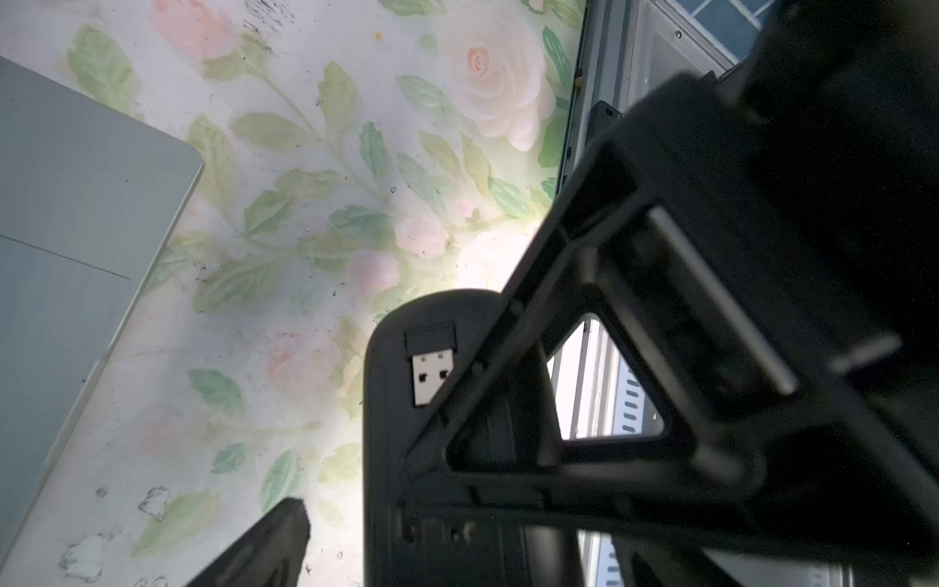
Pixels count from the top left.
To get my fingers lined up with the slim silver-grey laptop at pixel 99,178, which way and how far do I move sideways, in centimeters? left by 20.0 cm
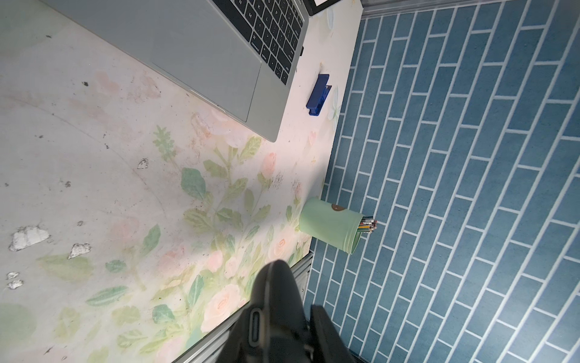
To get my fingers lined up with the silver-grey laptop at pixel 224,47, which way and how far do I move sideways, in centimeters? left by 7.1 cm
